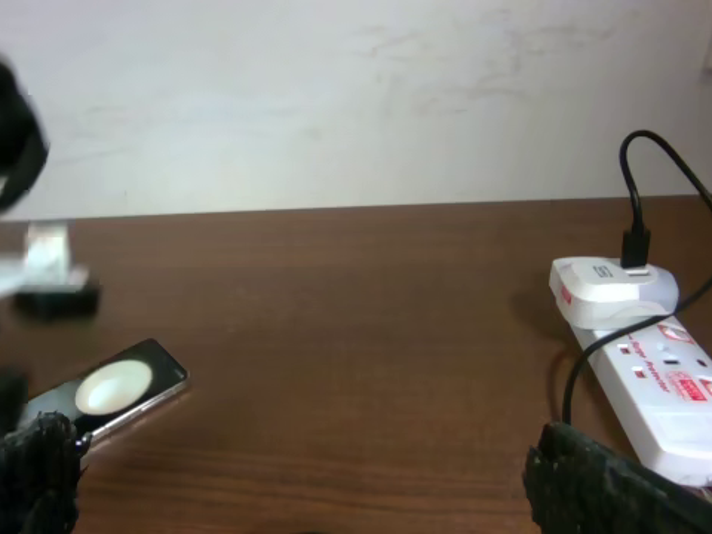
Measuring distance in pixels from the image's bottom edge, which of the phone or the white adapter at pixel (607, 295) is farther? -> the white adapter
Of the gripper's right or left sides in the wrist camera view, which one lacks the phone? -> right
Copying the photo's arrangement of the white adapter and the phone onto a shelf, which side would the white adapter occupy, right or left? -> right
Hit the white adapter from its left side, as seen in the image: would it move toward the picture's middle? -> no
